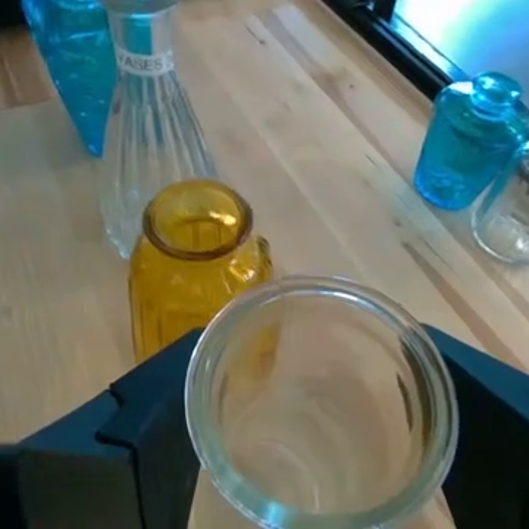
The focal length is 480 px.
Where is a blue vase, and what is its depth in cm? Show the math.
Location: (481, 125)
Endpoints: (435, 111), (503, 167)
Size in the image = sqrt((503 - 435)**2 + (167 - 111)**2) = 88 px
Real size ~ 6.4 cm
Depth = focal length * real size / size in the image = 480 * 6.4 / 88 = 34.9 cm
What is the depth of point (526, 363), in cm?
31.2
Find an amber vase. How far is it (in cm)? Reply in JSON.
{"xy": [200, 259], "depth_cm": 15.2}
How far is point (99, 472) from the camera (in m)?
0.049
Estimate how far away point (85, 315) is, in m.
0.257
